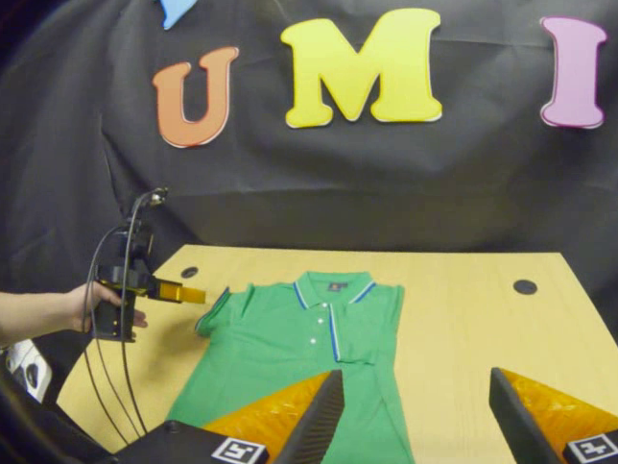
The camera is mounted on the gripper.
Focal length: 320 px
<question>Does the spread sleeve at (213, 312) sit beyond the 300 millimetres mark from the camera? Return JSON.</question>
<answer>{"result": true}</answer>
<question>Between the point at (380, 127) and the shirt at (304, 369), which is further from where the shot was taken? Return JSON.</question>
<answer>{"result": "point at (380, 127)"}</answer>
<question>If you measured from the camera, would the point at (269, 131) or the point at (400, 438) be closer? Return JSON.</question>
<answer>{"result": "point at (400, 438)"}</answer>
<question>Is the point at (368, 435) more distant from the camera than 500 millimetres? Return JSON.</question>
<answer>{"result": false}</answer>
<question>Guess how far the point at (314, 207) is from the lens. Report lengths in millimetres. Return JSON.</question>
<answer>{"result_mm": 772}</answer>
<question>Compute the depth of the point at (247, 89) in camera coordinates. Report lengths in millimetres. Return JSON.</question>
<answer>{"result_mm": 672}</answer>
<question>In this picture, how far from the camera is the point at (616, 187) (millimetres)? Return JSON.</question>
<answer>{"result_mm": 440}</answer>
